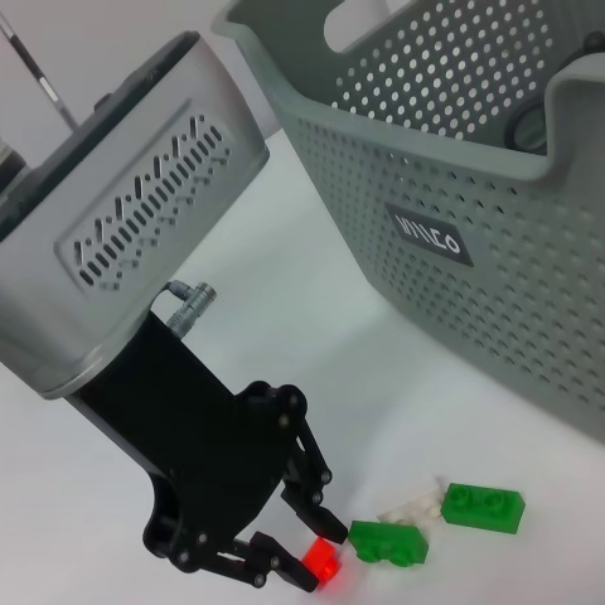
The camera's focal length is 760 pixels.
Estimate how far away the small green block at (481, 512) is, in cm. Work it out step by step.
Physical size ≈ 1.6 cm
Opposite edges: (479, 527), (486, 489)
Size in the image = √((486 − 479)² + (527 − 489)²) = 39 px
Distance from the camera = focal length × physical size / size in the image = 760 × 1.6 / 39 = 31.2 cm
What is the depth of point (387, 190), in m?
0.333
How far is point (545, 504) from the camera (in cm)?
32.4
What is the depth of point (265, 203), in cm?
66.8
